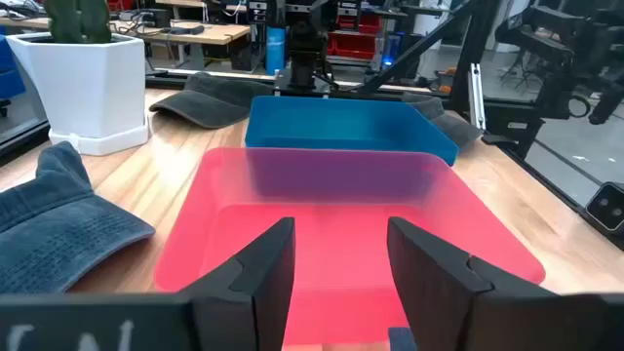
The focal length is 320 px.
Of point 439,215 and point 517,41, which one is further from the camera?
point 517,41

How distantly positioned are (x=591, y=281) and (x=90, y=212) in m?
0.48

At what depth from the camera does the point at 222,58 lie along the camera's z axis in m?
2.71

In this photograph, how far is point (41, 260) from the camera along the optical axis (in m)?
0.23

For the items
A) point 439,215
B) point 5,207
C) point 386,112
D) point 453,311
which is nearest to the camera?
point 453,311

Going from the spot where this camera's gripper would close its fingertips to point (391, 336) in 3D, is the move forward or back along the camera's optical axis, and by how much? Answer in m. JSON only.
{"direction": "forward", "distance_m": 0.121}

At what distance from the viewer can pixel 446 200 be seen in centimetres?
33.4

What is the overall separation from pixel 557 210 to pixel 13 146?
73.0 cm

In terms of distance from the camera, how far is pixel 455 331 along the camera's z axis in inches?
2.59

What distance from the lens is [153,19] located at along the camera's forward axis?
217.9 centimetres

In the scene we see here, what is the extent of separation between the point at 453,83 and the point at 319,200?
550mm

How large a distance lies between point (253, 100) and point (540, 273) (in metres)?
0.39

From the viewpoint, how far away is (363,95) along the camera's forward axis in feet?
2.45

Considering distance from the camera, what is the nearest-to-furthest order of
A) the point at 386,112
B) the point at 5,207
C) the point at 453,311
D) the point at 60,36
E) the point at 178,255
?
the point at 453,311 → the point at 178,255 → the point at 5,207 → the point at 60,36 → the point at 386,112

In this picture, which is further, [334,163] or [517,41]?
[517,41]

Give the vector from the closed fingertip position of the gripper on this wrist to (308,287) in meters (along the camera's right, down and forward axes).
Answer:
(-0.015, 0.074, 0.162)

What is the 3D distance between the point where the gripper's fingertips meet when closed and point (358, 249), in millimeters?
215

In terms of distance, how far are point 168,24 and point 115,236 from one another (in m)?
2.49

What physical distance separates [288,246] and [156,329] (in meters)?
0.05

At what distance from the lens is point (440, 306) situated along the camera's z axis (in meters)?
0.07

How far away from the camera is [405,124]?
0.51 metres

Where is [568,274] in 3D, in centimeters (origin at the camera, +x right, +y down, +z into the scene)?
(25.5, 9.6, 31.4)

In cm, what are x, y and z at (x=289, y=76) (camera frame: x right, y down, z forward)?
(-6.4, -25.5, 78.3)

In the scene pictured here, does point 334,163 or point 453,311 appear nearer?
point 453,311

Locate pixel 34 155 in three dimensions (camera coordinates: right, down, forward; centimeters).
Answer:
(-38.5, -3.2, 42.9)

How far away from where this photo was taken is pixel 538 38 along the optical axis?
648 mm

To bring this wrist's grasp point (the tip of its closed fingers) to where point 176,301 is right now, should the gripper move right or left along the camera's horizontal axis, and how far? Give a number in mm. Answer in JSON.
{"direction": "left", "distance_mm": 26}
